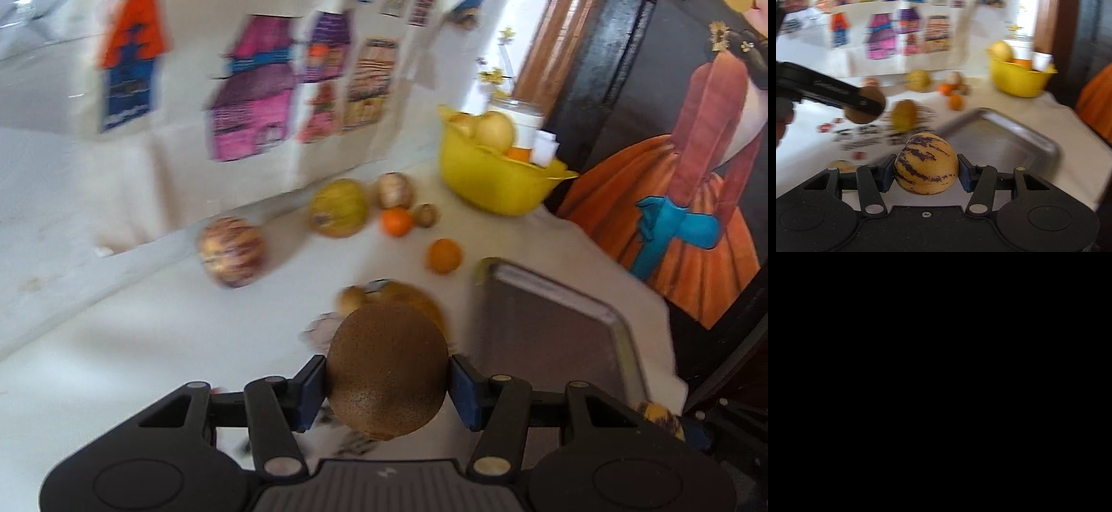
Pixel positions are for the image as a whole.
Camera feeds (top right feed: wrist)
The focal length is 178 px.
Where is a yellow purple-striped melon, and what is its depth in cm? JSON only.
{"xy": [926, 163], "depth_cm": 10.9}
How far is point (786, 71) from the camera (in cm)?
10.4
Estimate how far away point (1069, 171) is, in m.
0.23
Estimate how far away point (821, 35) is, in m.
0.32
